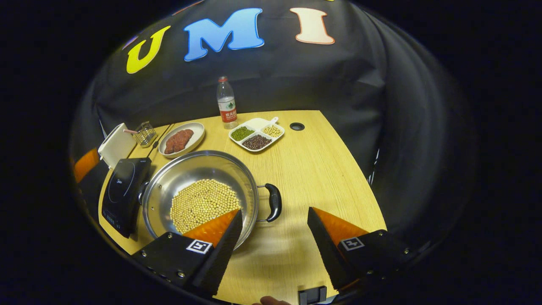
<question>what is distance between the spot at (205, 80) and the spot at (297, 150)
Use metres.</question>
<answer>About 0.501 meters</answer>
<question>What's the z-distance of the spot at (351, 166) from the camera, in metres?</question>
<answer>About 0.326 meters</answer>
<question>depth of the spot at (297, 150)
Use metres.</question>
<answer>About 0.390 meters</answer>
